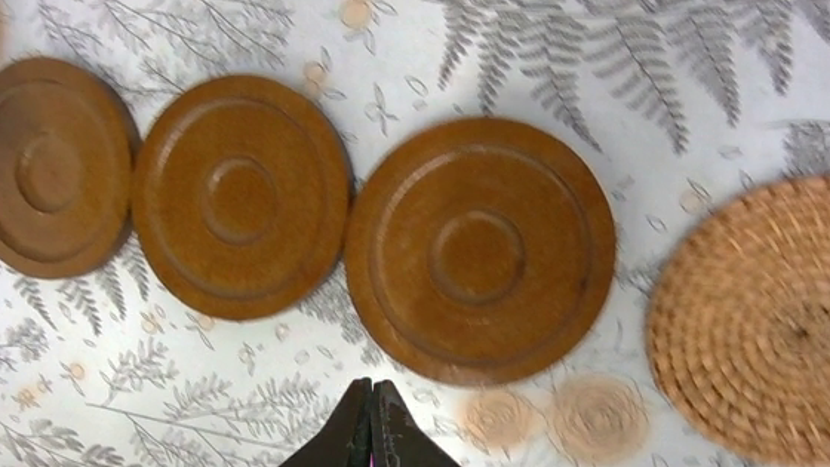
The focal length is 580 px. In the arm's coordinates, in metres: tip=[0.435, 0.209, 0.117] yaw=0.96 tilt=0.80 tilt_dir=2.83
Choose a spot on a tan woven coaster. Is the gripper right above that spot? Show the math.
Tan woven coaster: pixel (747, 306)
Going straight down, the gripper lands at: (444, 336)
Gap right in the picture ≈ 0.113 m
Gap up in the picture ≈ 0.015 m
Picture right, in the arm's axes = (cos(yaw), sin(yaw)) = (cos(0.96), sin(0.96)) = (0.574, 0.819)
Picture up, in the arm's axes = (-sin(yaw), cos(yaw)) = (-0.819, 0.574)
Move = gap right * picture right + gap up * picture up = 0.113 * (0.574, 0.819) + 0.015 * (-0.819, 0.574) = (0.053, 0.101) m
New position = tip + move = (0.435, 0.209) + (0.053, 0.101) = (0.488, 0.310) m
Length of the move = sqrt(0.053^2 + 0.101^2) = 0.114 m
Lined up (within 0.02 m)? 0.114 >= 0.02, so no
